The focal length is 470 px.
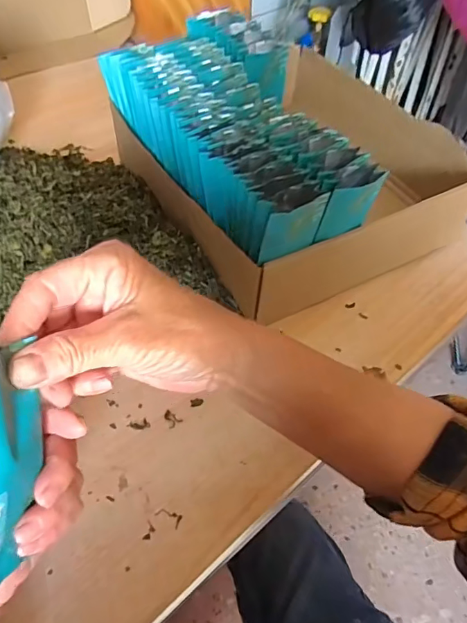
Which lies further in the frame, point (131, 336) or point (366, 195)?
point (366, 195)

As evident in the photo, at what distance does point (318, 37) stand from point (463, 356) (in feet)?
3.099

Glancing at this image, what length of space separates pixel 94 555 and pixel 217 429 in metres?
0.134

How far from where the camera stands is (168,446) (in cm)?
37.1

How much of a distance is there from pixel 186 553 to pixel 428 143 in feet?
1.575

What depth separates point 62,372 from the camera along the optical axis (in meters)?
0.216

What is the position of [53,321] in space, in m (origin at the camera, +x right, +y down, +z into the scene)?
(-0.095, 0.006, 0.244)

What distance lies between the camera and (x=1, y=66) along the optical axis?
2.720ft

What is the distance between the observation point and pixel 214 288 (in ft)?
1.532

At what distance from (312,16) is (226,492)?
1.335 meters

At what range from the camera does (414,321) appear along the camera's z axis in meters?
0.482

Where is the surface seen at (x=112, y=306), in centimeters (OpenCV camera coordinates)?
(-6.0, -0.1, 23.3)

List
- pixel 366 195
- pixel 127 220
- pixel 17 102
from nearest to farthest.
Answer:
pixel 366 195, pixel 127 220, pixel 17 102

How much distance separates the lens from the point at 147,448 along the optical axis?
369 millimetres

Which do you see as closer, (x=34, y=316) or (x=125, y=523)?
(x=34, y=316)

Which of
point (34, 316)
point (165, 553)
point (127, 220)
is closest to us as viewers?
point (34, 316)

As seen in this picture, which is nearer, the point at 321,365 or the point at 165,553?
the point at 321,365

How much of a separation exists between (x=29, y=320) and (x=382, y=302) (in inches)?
14.65

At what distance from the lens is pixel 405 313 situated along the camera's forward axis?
48.9cm

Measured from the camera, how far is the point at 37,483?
0.765ft

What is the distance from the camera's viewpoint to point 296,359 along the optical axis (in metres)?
0.260

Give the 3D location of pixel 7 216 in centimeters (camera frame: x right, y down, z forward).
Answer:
(-21.3, -8.6, 44.7)

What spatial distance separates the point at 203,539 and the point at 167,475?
57 millimetres
